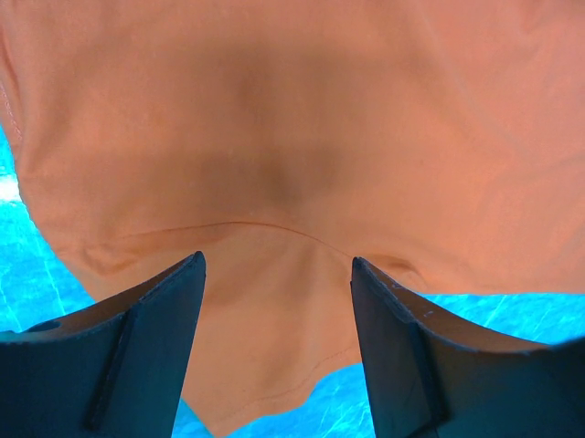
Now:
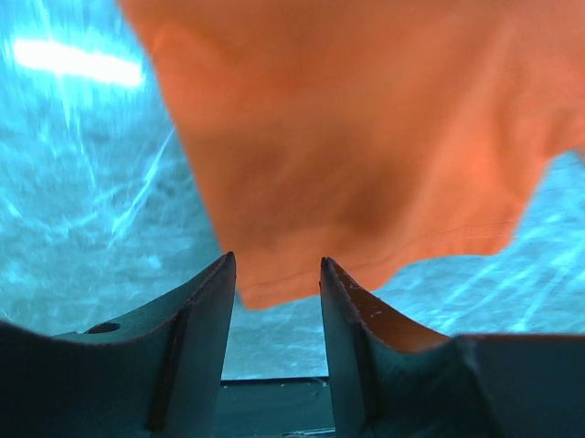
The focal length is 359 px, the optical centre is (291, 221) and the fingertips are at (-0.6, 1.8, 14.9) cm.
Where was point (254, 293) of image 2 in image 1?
[218, 427]
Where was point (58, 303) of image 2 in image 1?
out of view
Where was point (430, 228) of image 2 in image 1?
[329, 352]
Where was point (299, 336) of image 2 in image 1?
out of view
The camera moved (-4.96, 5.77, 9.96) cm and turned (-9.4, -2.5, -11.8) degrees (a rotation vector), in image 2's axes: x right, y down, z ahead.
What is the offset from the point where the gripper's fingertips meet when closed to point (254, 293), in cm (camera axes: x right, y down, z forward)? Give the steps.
In image 1: (218, 427)
Lens distortion: small
Corrected for the turn = (218, 427) rotated by (9.4, 2.5, 11.8) degrees = (207, 338)
Shift in x = 207 − 254 = -47 px
Pixels from centre = 207 − 291 = -84 px
Depth = (focal length × move right − pixels from centre × move ahead) ÷ shift = (359 × (-4.96) − (-84) × 9.96) ÷ (-47) = (-1780.64 − (-836.64)) ÷ (-47) = -944 ÷ (-47) = 20.1 cm
Right of the camera = (x − centre x) × depth ÷ focal length = (254 − 291) × 20.1 ÷ 359 = -2.1 cm
Down from the camera = (y − centre y) × depth ÷ focal length = (293 − 221) × 20.1 ÷ 359 = 4.0 cm
From the fingertips = (right, down, depth) − fingertips = (-2.1, 4.0, 20.1) − (-0.6, 1.8, 14.9) = (-1.5, 2.2, 5.2) cm
Between the fingers? no
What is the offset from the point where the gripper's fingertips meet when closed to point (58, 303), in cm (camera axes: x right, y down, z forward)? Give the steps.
In image 1: out of view, so can't triangulate
Depth by eye ≈ 17.3 cm
Right of the camera = (x − centre x) × depth ÷ focal length = (58 − 291) × 17.3 ÷ 359 = -11.2 cm
Down from the camera = (y − centre y) × depth ÷ focal length = (303 − 221) × 17.3 ÷ 359 = 4.0 cm
From the fingertips = (right, down, depth) − fingertips = (-11.2, 4.0, 17.3) − (-0.6, 1.8, 14.9) = (-10.6, 2.2, 2.4) cm
Between the fingers? no
